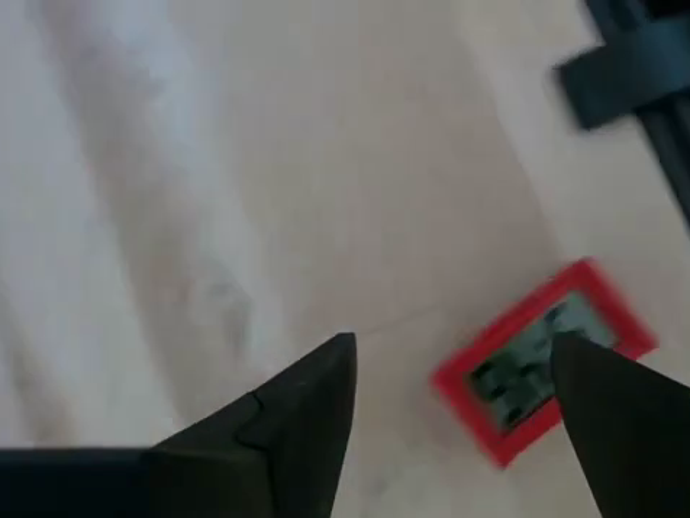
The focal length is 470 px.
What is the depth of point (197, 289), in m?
0.156
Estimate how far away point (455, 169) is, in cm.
16.0
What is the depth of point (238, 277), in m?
0.156
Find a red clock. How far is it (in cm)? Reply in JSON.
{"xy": [493, 382], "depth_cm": 14.1}
